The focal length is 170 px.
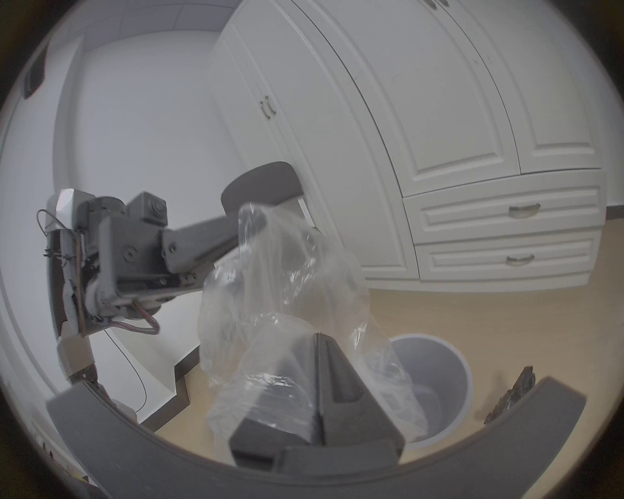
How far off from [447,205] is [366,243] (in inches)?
14.46

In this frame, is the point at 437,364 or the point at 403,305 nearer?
the point at 437,364

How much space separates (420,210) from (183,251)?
0.628 meters

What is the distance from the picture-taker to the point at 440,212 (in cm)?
46.3

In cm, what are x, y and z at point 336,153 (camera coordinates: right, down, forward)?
(9.7, -37.2, 59.1)

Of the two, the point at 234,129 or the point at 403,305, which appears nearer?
the point at 403,305

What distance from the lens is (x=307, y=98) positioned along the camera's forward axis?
20.47 inches

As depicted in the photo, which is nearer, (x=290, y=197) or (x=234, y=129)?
(x=290, y=197)

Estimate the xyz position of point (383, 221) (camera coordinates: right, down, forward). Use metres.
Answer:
(0.283, -0.114, 0.625)

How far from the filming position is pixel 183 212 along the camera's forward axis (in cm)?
82.9

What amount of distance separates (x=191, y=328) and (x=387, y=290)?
45.10 inches

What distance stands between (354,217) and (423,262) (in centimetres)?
34.1

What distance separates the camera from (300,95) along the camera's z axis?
52.5cm

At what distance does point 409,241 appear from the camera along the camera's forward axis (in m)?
0.599

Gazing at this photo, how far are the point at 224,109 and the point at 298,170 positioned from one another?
72.0 centimetres

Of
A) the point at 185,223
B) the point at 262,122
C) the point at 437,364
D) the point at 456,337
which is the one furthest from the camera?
the point at 185,223

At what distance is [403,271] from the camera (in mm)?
681

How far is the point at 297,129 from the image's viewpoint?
0.629 meters

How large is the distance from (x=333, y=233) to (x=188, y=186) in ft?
2.945

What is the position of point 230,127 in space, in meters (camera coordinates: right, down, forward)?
(-0.515, -0.775, 0.857)

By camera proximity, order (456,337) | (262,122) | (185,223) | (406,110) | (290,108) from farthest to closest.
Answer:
(185,223) → (262,122) → (290,108) → (456,337) → (406,110)

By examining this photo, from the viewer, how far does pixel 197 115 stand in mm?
797

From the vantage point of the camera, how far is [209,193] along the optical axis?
922 mm
